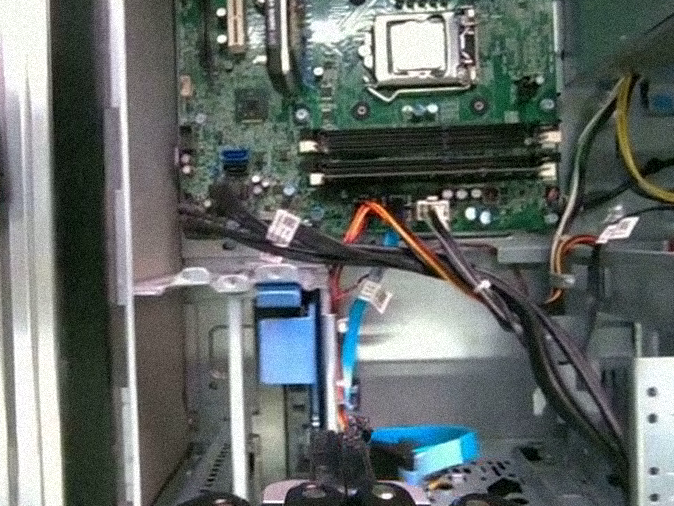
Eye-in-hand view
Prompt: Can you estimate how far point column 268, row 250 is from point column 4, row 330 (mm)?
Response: 220 millimetres.

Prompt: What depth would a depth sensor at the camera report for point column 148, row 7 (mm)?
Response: 302 millimetres.

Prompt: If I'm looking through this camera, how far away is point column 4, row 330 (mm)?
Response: 377 millimetres.

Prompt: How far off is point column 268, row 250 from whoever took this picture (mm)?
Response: 301 millimetres.

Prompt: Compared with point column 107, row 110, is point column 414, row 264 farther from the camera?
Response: Yes.

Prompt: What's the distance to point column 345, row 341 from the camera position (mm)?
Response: 318 millimetres.

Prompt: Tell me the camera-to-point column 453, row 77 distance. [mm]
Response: 350 millimetres.

